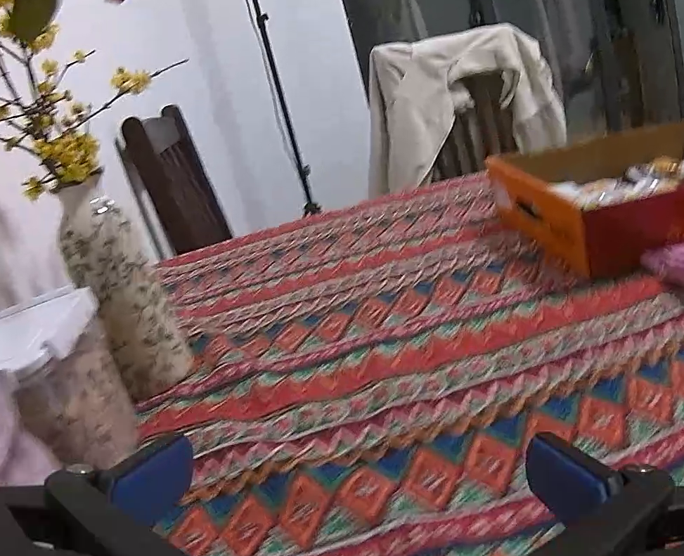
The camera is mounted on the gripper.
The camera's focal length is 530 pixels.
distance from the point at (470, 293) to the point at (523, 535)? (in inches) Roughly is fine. Best guess: 10in.
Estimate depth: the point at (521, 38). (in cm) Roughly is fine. Around 130cm.
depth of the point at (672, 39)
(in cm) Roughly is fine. Estimated at 205cm.
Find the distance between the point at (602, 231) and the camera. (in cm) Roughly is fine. Roughly 39cm.
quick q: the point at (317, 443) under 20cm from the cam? Nope.
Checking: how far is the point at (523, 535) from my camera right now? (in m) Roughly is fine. Estimated at 0.22m.
